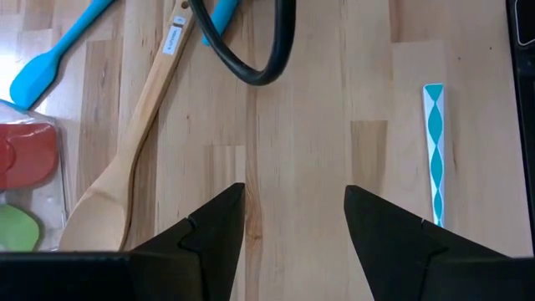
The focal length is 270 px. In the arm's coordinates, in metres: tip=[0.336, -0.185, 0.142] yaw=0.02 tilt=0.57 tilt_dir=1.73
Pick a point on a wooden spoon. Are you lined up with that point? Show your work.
Wooden spoon: at (126, 171)
Going straight down, the gripper lands at: (295, 207)
Offset right in the picture ≈ -0.162 m
Offset up in the picture ≈ 0.034 m
Picture right, in the arm's axes = (cos(yaw), sin(yaw)) = (cos(0.02), sin(0.02)) = (1.000, 0.020)
Picture up, in the arm's axes = (-sin(yaw), cos(yaw)) = (-0.020, 1.000)
Move = offset right × picture right + offset up × picture up = -0.162 × (1.000, 0.020) + 0.034 × (-0.020, 1.000) = (-0.163, 0.031) m
New position = tip + move = (0.336, -0.185) + (-0.163, 0.031) = (0.173, -0.154) m
Distance to move = √((-0.163)² + 0.031²) = 0.166 m
Lined up (within 0.02 m)? 0.166 ≥ 0.02, so no
